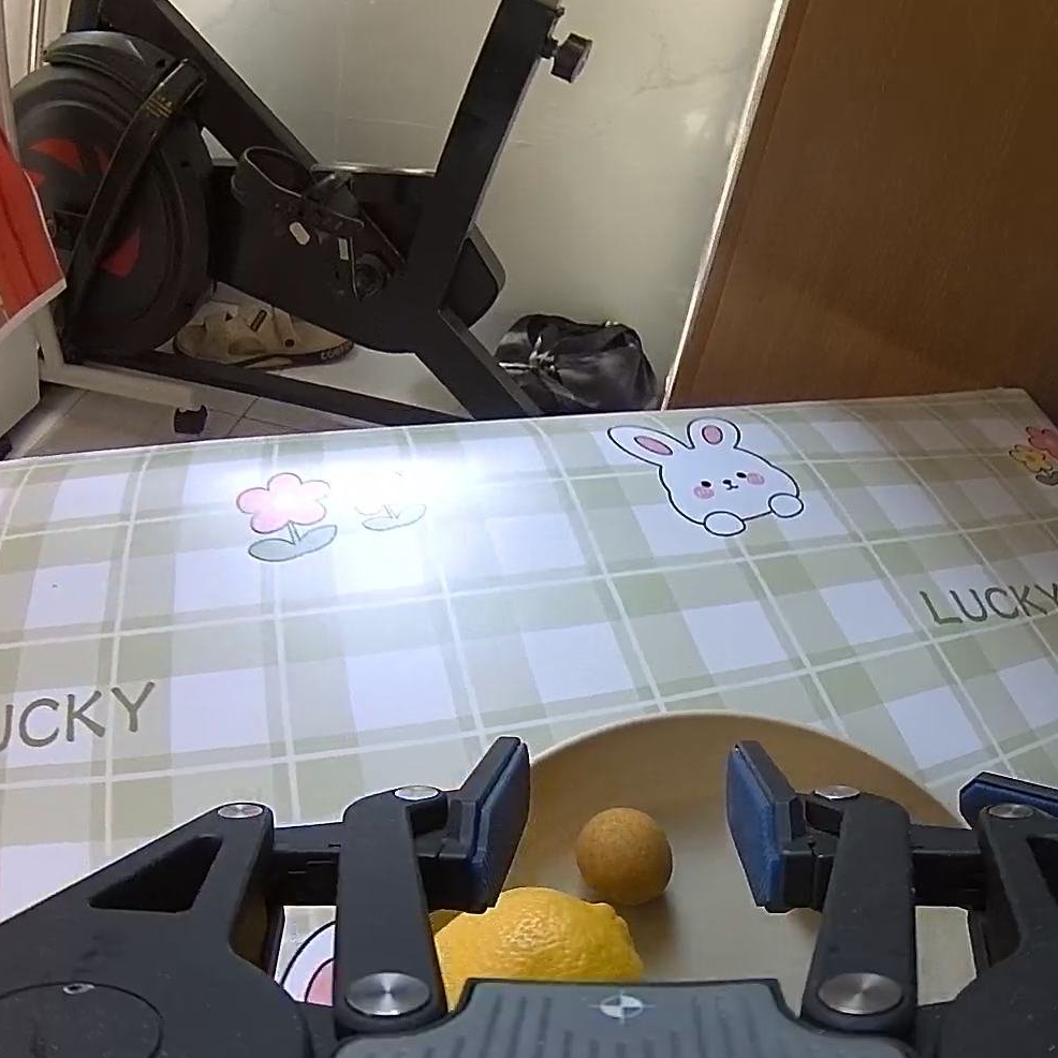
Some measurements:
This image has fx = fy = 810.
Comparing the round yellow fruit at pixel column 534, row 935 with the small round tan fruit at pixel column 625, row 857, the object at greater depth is the small round tan fruit.
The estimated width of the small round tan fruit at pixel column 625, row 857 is 0.026 m.
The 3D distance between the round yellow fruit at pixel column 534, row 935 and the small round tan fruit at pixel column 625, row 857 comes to 0.054 m.
